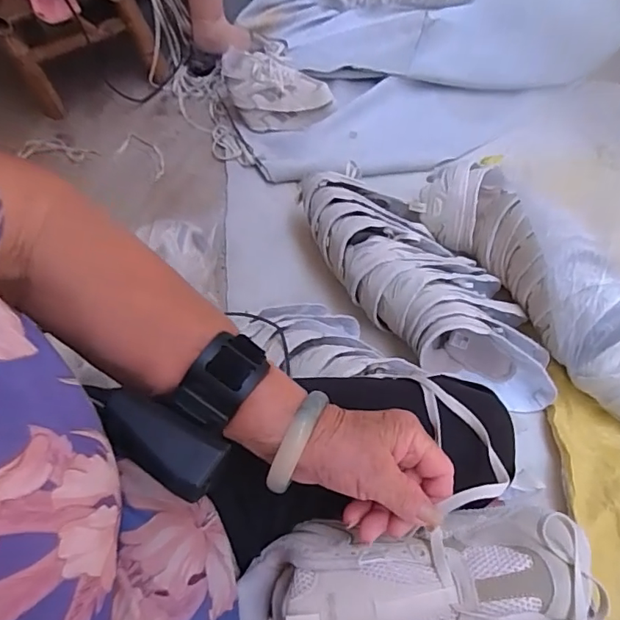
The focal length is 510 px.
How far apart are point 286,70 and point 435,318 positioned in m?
0.674

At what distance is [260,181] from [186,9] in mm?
429

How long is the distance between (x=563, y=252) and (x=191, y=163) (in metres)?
0.814

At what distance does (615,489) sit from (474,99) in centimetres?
84.6

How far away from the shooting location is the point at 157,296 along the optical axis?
0.990 ft

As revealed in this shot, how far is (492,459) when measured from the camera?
1.110 ft

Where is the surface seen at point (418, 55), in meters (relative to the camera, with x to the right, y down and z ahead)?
(0.260, -0.583, 1.246)

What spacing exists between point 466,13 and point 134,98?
0.828 metres

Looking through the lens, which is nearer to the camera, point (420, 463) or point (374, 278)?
point (420, 463)

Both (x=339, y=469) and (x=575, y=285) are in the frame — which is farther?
(x=575, y=285)

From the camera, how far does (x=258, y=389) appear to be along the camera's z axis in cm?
29.5

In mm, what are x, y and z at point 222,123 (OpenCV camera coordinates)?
(-184, -403, 1213)

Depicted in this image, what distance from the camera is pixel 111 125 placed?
1279 mm

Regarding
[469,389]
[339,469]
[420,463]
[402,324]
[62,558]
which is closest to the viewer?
[62,558]

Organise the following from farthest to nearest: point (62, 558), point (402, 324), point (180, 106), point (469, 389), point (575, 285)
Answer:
point (180, 106)
point (402, 324)
point (575, 285)
point (469, 389)
point (62, 558)

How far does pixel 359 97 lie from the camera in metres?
1.183

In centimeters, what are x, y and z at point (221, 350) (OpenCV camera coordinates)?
(-4.9, 2.5, 29.8)

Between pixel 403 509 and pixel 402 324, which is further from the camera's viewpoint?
pixel 402 324

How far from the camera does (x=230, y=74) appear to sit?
113.4 cm

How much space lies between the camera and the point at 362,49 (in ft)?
4.150

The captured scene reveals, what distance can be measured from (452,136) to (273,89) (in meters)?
0.383

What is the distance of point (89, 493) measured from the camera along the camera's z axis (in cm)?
23.1

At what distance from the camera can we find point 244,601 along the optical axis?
0.333m
